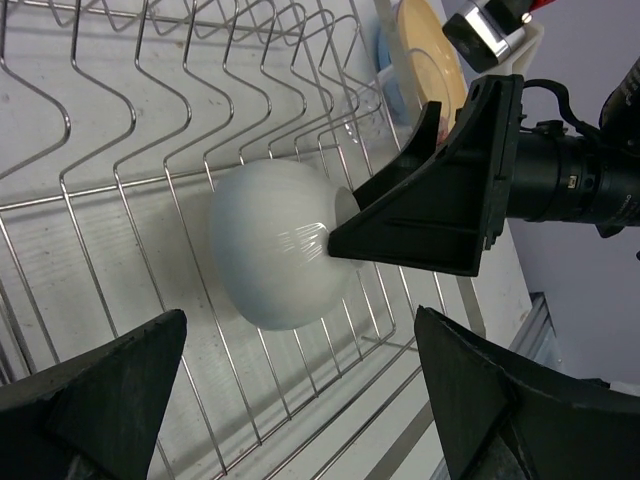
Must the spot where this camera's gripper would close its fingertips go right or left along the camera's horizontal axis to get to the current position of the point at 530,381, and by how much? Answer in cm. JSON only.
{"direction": "right", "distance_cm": 4.9}

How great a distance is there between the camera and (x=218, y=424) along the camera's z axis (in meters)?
0.276

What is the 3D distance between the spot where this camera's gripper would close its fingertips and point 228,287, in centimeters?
9.6

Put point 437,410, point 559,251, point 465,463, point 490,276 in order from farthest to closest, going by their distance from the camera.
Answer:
1. point 559,251
2. point 490,276
3. point 437,410
4. point 465,463

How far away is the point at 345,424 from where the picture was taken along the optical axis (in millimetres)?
360

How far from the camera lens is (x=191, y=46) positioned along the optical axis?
0.306 m

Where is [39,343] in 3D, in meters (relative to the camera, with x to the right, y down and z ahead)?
(-0.159, 0.055, 0.213)

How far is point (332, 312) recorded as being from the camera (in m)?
0.371

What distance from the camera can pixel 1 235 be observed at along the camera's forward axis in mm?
210

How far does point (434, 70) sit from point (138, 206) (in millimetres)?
465

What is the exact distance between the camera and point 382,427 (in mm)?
374

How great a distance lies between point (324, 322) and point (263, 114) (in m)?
0.197

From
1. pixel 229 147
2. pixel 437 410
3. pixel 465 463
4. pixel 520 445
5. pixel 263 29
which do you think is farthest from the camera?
pixel 263 29

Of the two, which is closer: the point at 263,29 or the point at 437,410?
the point at 437,410

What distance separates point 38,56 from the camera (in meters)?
0.233

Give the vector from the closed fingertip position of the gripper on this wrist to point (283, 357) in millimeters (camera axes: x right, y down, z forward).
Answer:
(-27, 70, 175)

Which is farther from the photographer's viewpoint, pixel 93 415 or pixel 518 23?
pixel 518 23

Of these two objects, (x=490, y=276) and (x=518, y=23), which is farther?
(x=490, y=276)

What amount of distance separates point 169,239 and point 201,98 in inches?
4.61

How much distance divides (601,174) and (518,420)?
206 millimetres

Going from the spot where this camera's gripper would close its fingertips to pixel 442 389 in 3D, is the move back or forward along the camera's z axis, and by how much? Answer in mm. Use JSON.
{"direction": "back", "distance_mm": 32}

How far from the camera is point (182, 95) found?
29.5 cm

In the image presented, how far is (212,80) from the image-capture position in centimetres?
31.5

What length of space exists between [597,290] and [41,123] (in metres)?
0.830

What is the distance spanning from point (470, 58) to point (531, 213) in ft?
0.362

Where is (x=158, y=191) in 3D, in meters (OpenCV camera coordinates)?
(-0.118, -0.036, 0.272)

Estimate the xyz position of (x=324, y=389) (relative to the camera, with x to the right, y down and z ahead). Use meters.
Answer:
(-0.002, 0.126, 0.334)
